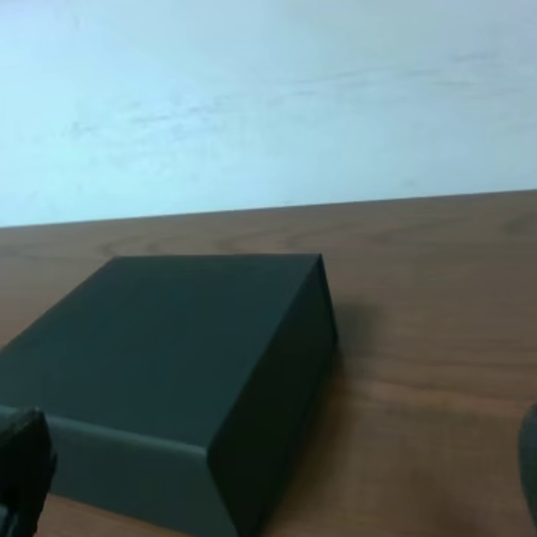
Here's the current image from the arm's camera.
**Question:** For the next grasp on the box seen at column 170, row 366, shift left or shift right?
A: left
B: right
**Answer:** A

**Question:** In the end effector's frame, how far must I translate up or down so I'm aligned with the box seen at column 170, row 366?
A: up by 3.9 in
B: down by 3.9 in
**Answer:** B

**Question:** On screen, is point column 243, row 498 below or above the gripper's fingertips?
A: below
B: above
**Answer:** A

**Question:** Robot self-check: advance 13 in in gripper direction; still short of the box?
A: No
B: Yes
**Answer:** A

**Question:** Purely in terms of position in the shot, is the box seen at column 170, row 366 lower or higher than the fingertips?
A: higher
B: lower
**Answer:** A

